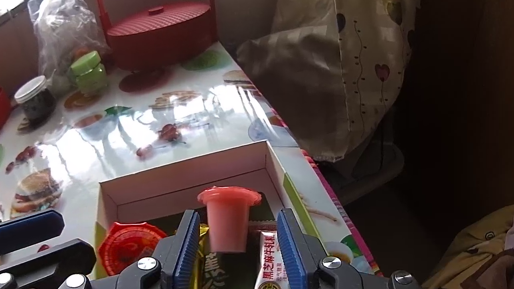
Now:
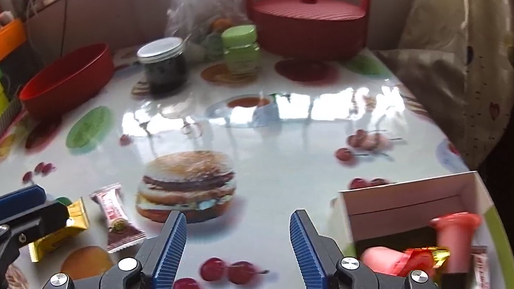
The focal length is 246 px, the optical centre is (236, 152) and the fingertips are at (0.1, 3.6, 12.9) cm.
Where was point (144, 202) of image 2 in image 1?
[14, 212]
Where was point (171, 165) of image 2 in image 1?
[29, 183]
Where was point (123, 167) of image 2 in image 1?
[6, 189]
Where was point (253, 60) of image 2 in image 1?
[97, 81]
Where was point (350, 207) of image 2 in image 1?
[109, 197]
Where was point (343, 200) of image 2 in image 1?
[101, 192]
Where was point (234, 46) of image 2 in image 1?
[81, 73]
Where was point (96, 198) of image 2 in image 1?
out of view
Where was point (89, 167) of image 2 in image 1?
out of view
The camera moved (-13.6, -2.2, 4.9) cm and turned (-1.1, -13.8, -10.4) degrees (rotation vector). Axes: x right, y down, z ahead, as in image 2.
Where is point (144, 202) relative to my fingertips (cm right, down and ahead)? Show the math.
Same point in image 1: (14, 212)
Lens distortion: too large to triangulate
Depth by eye ~ 20.9 cm
Right of the camera ~ -8.3 cm
Down from the camera ~ 4.5 cm
Offset = (right, down, depth) - fingertips = (-8.3, 4.5, 20.9) - (0.1, 3.6, 12.9) = (-8.4, 0.9, 8.0) cm
If I closed now, would that point be between the fingertips? no
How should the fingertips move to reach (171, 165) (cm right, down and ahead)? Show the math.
Same point in image 1: (29, 183)
Lens distortion: too large to triangulate
Depth by eye ~ 23.5 cm
Right of the camera = (x - centre x) * depth / focal length = (171 - 236) * 23.5 / 246 = -6.2 cm
Down from the camera = (y - centre y) * depth / focal length = (165 - 152) * 23.5 / 246 = 1.2 cm
Offset = (right, down, depth) - fingertips = (-6.2, 1.2, 23.5) - (0.1, 3.6, 12.9) = (-6.3, -2.4, 10.6) cm
If I closed now, would that point be between the fingertips? no
